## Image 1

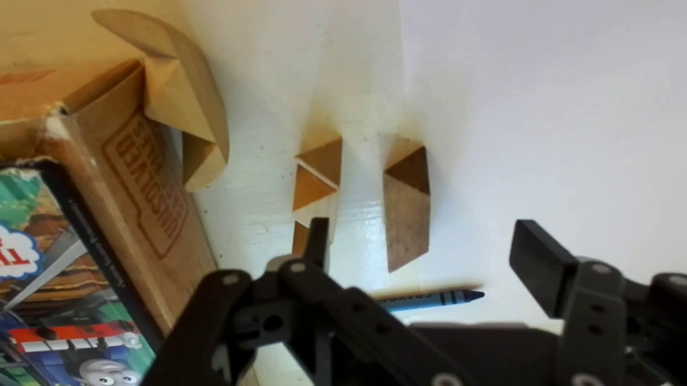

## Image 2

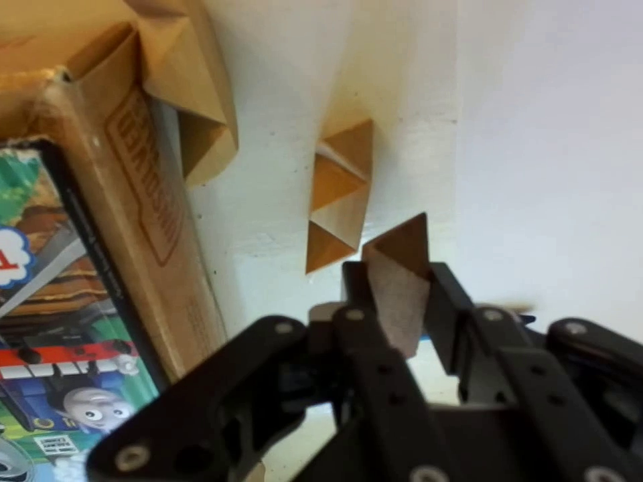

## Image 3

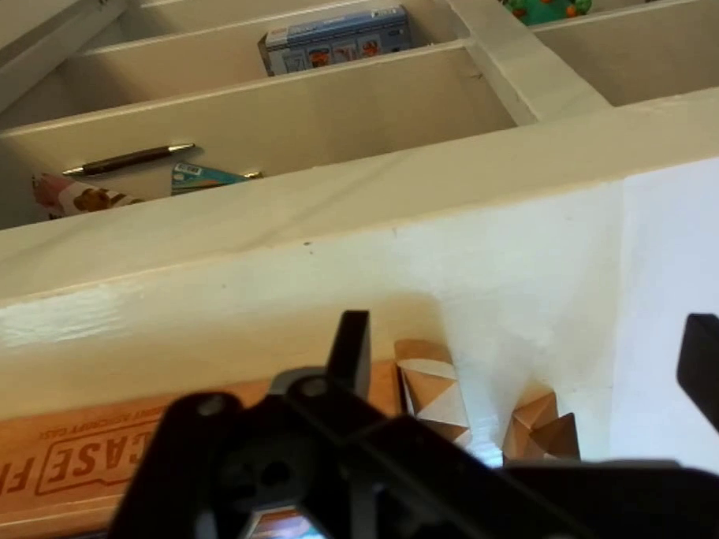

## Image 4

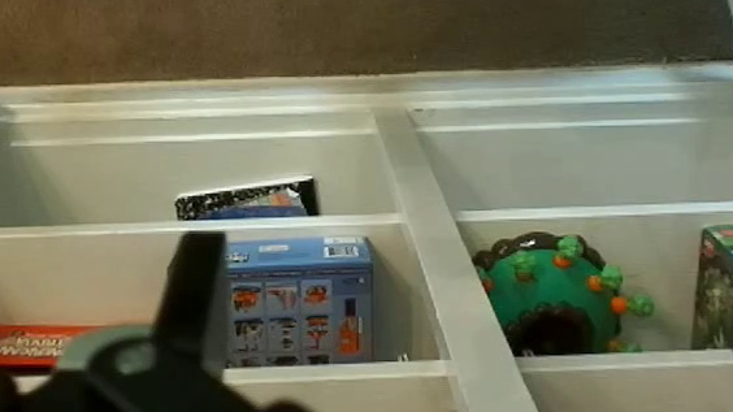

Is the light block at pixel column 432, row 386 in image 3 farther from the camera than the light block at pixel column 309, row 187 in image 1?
Yes.
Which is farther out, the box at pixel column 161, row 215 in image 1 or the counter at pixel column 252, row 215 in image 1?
The counter.
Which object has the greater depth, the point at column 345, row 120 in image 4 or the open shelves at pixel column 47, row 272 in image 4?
The point at column 345, row 120 in image 4.
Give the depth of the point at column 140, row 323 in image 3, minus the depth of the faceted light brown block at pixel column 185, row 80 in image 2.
3.9 inches.
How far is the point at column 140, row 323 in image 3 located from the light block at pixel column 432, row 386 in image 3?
5.0 inches.
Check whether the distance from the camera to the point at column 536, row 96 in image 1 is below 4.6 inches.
No.
